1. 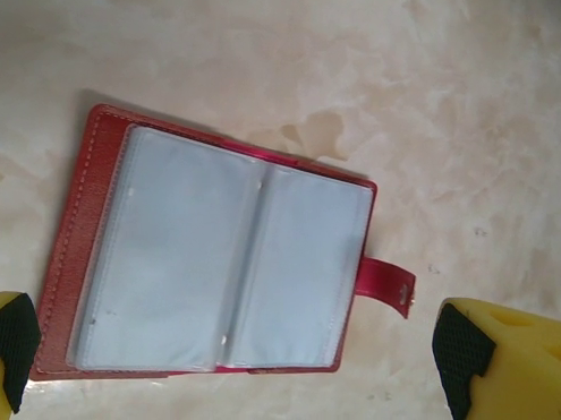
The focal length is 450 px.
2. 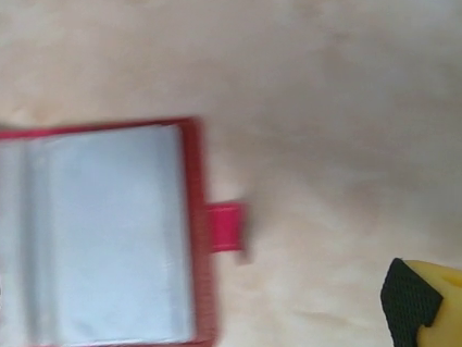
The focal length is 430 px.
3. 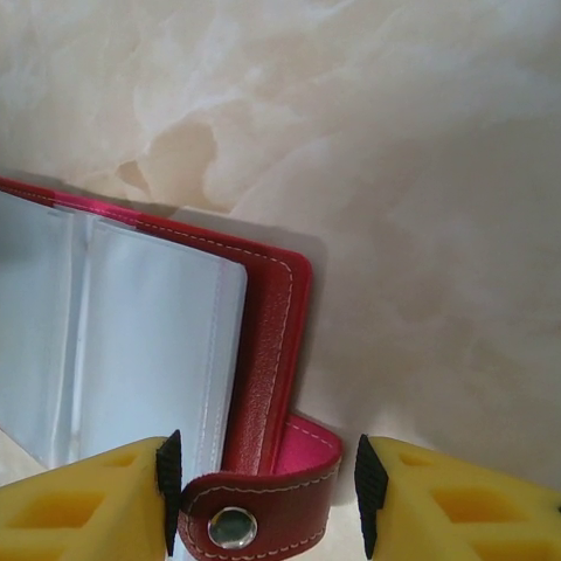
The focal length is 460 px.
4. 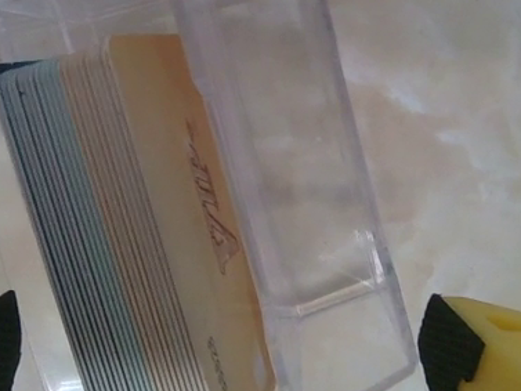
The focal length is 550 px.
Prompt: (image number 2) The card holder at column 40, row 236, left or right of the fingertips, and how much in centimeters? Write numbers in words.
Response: Seven centimetres to the left.

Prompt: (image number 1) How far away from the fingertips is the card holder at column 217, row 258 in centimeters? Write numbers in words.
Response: Ten centimetres.

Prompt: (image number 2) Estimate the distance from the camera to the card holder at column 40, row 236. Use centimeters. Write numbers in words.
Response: Twenty centimetres.

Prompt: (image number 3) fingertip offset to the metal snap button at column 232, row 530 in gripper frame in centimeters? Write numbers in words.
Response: One centimetre to the left; one centimetre down; one centimetre back.

